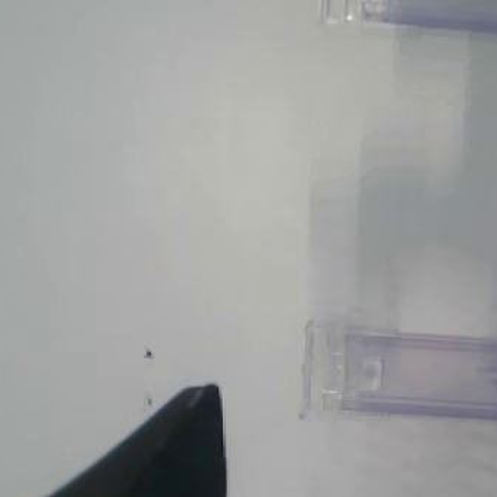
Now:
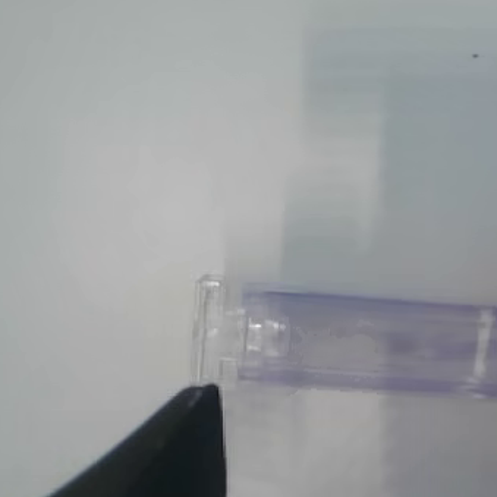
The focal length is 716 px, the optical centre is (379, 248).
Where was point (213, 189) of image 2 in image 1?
out of view
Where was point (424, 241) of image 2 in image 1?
out of view
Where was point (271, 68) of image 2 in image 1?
out of view
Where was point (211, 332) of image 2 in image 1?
out of view
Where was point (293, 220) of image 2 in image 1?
out of view
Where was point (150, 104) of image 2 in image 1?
out of view
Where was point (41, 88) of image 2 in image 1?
out of view
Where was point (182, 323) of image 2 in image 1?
out of view
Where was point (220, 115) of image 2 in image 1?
out of view
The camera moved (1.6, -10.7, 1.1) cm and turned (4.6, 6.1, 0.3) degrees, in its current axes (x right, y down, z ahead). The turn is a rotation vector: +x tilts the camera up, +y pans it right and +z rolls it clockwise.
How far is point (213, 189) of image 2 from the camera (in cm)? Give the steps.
Same point in image 1: out of view, so can't triangulate
Estimated depth ≈ 24.9 cm
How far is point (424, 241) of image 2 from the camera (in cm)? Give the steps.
Same point in image 1: out of view, so can't triangulate
Estimated depth ≈ 25.8 cm
